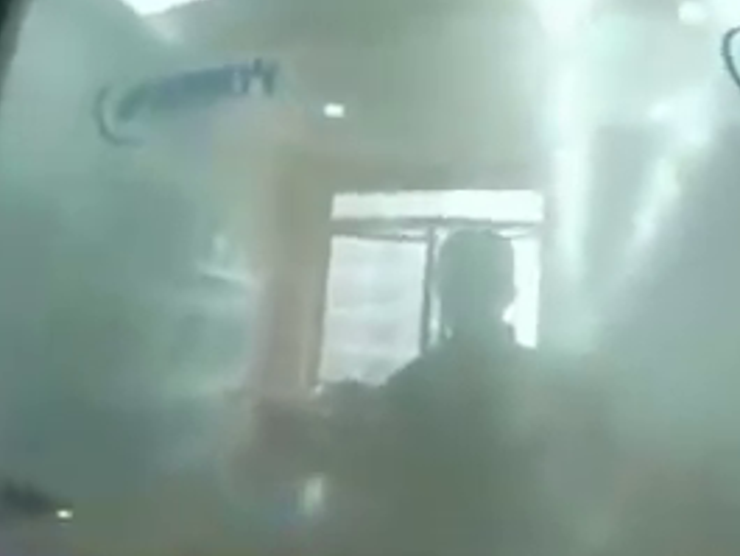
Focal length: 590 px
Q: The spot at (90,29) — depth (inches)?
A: 25.9 in.
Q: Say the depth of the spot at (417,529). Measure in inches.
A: 17.3 in.
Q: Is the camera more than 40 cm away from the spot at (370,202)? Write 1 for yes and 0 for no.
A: 1
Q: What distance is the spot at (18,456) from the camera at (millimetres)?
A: 592 mm.
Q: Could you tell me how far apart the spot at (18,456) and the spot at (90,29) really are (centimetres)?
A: 54.2 cm.
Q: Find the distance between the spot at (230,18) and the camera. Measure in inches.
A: 22.9 in.
